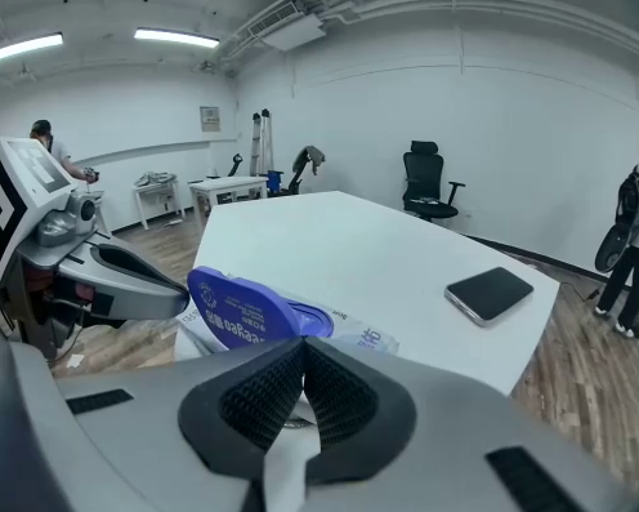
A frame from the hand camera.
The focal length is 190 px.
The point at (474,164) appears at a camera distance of 6.0 ft.
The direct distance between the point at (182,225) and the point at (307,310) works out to 11.5 ft.
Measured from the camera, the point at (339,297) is 0.8 ft away.
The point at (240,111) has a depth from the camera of 11.2 ft.
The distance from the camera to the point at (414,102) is 6.1 ft.
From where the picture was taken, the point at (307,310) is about 0.6 ft away.
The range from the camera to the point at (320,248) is 1.2 ft.
